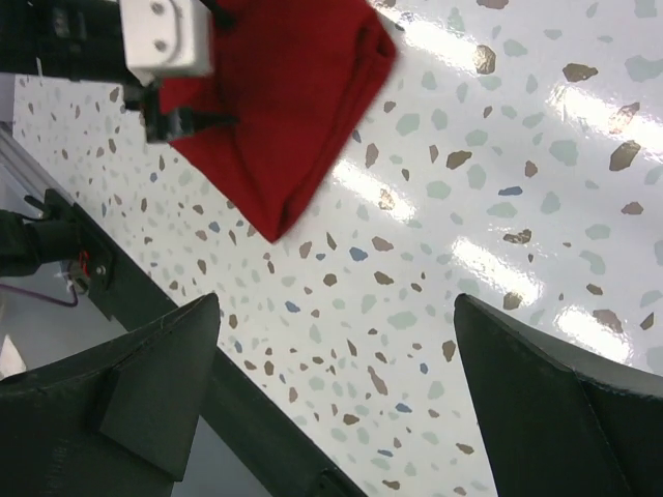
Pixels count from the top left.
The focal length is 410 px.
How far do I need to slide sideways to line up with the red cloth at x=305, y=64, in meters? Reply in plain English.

To be in line with the red cloth at x=305, y=64, the fingertips should slide 0.029 meters left.

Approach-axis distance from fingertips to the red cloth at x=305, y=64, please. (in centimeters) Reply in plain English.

To be level with the red cloth at x=305, y=64, the gripper must still advance 27.3 centimeters.

